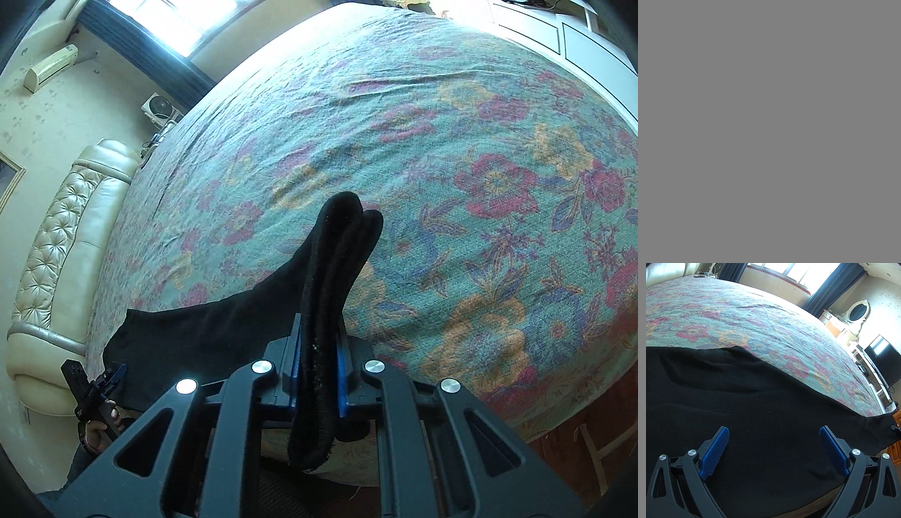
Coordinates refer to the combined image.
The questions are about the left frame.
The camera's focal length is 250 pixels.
depth from camera for the bed seen at (439, 159)
roughly 20.7 centimeters

Is the surface at (162, 251) nearer than 100 centimeters to the camera or not? (Y/N)
Y

If you stretched a string from the surface at (370, 366) straight to the bed seen at (439, 159), how long would it be?
roughly 21.3 centimeters

what is distance of the surface at (332, 368) to the camera
roughly 8.7 centimeters

how much behind the surface at (370, 366) is the surface at (401, 342)
roughly 10.1 centimeters

Do you think the surface at (340, 118) or the surface at (320, 96) is closer to the camera?
the surface at (340, 118)

